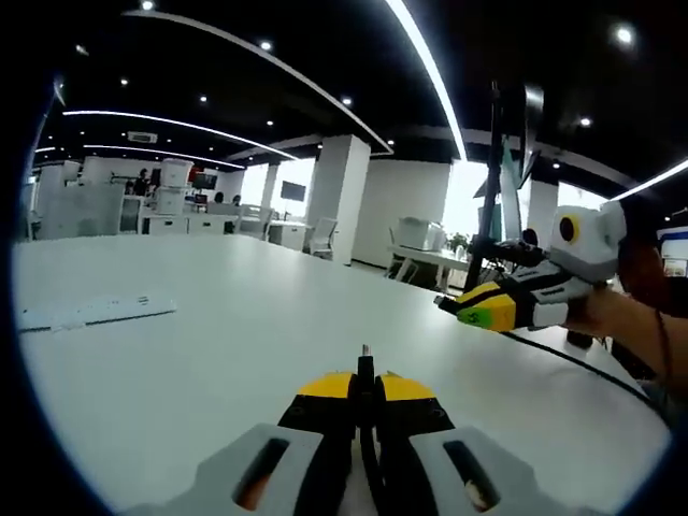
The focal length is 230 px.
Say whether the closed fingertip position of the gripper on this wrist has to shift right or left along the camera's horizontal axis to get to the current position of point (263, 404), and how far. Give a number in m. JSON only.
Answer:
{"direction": "left", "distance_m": 0.059}

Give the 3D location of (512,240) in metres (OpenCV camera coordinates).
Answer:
(0.341, -0.054, 0.432)

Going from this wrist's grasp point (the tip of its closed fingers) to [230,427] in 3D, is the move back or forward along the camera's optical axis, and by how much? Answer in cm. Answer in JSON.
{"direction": "back", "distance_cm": 3.9}

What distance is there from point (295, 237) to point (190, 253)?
2481mm

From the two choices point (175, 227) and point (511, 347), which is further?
point (175, 227)

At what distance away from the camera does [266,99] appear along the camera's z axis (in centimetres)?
288.8

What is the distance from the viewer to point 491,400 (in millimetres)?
142

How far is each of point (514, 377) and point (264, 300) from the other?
31.1cm

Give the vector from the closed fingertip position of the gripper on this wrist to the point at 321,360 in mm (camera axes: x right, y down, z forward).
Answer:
(-31, 31, 54)

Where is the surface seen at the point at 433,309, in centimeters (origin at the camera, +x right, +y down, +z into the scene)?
(12.4, 7.7, 37.3)

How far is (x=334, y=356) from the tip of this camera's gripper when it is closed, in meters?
0.075

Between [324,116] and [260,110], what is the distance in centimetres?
125.9

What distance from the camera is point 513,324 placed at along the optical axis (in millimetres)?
153

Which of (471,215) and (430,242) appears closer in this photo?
(430,242)

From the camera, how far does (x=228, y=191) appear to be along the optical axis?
5.859 m

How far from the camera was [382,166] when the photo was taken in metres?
5.102

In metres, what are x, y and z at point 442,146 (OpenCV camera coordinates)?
(1.706, -2.494, 4.151)

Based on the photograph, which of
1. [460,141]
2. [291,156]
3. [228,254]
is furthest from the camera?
[291,156]

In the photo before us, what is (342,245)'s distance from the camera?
4329 millimetres

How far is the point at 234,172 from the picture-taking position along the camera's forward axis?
582.1cm

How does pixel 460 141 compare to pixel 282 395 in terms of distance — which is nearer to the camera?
pixel 282 395

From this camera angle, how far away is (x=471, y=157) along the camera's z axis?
12.819ft

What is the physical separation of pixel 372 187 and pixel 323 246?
8.605 ft

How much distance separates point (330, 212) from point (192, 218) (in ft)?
8.815

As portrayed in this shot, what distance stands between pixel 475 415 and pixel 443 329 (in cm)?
16.8

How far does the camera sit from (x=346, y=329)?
0.247 meters

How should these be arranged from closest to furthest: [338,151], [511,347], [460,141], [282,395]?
[282,395] → [511,347] → [460,141] → [338,151]
